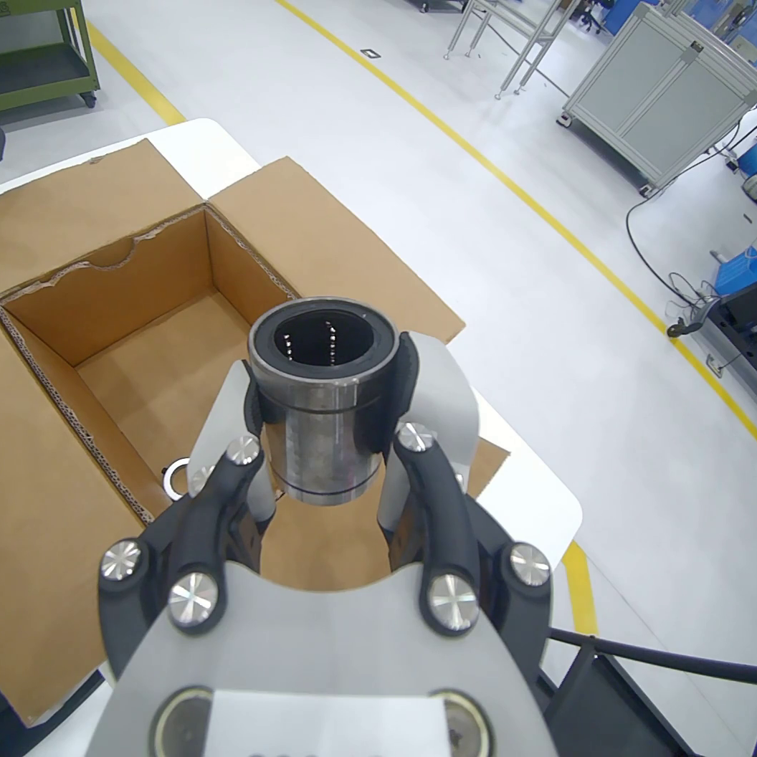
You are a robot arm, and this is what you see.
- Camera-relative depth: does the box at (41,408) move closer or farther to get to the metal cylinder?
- Closer
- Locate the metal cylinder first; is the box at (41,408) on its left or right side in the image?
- Left
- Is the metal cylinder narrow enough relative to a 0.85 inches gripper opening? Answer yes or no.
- No
